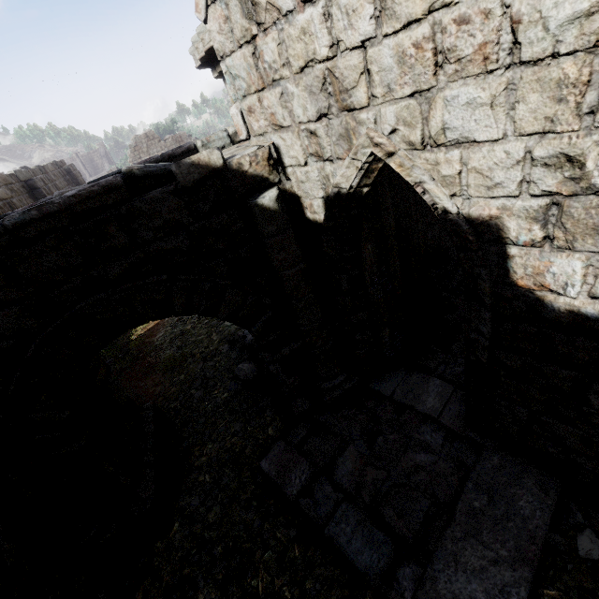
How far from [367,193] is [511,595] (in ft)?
14.6

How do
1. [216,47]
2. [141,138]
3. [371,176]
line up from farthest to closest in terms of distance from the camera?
[141,138] > [216,47] > [371,176]

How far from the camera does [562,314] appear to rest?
254cm

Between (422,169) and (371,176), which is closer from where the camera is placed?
(422,169)

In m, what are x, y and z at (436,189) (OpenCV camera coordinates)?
(1.18, -0.95, 2.57)

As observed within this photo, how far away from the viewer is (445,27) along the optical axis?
1978 millimetres

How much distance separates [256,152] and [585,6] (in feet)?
9.23

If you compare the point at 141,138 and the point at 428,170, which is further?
the point at 141,138

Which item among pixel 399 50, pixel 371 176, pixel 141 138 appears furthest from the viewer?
pixel 141 138

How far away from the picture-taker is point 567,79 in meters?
1.75

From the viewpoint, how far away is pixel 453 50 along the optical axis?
2.02m

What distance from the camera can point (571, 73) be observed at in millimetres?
1726

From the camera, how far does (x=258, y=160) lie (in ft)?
11.8

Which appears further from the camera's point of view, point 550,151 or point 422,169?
point 422,169

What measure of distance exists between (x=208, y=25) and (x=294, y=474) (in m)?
5.98

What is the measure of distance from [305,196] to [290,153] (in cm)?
52

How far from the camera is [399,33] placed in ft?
7.11

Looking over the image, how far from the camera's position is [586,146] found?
1858 millimetres

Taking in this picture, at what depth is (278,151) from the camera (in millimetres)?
3699

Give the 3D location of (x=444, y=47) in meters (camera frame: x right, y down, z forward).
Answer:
(0.99, -1.72, 2.04)

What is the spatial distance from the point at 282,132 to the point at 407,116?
1.56 metres

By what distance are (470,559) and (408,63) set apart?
193 inches

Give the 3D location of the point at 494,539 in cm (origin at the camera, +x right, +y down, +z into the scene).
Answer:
(221, 272, 339)
